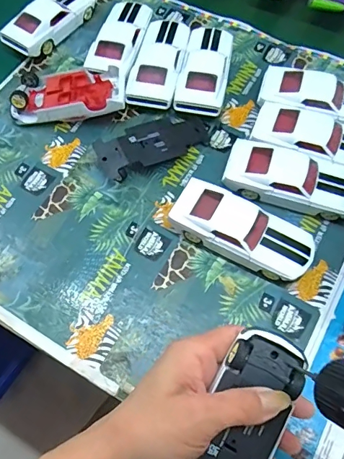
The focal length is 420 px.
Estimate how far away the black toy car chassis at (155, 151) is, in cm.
43.7
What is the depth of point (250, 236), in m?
0.366
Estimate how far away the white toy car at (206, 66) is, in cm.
47.6
